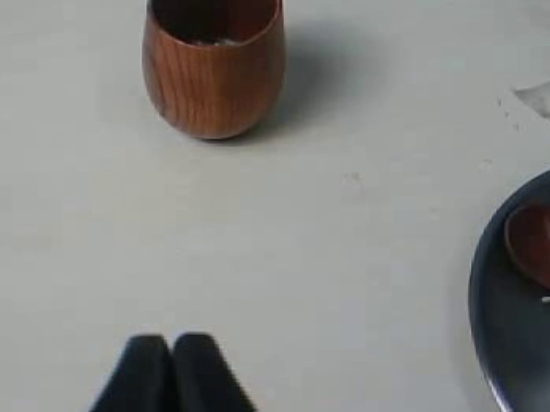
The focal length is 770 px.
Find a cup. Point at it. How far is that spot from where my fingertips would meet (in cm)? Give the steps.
Where the fingertips would meet: pixel (171, 394), depth ≈ 12.0 cm
Cup: pixel (200, 29), depth ≈ 42.6 cm
Forward = object depth − fingertip depth = 42.6 − 12.0 = 30.6 cm
Right of the fingertips ≈ 2.0 cm
Down from the fingertips ≈ -11.9 cm
Total distance = √(forward² + right² + down²) = √(30.6² + 2.0² + (-11.9)²) = 32.9 cm
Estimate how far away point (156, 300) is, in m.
0.375
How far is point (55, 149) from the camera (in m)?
0.427
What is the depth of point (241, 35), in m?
0.425
